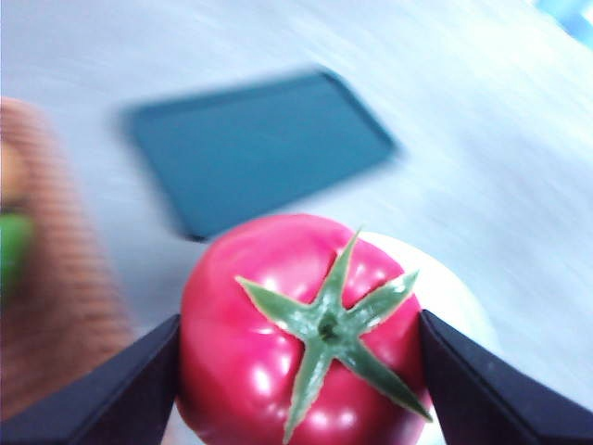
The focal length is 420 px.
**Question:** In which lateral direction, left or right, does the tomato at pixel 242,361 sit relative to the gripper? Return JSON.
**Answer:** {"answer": "left"}

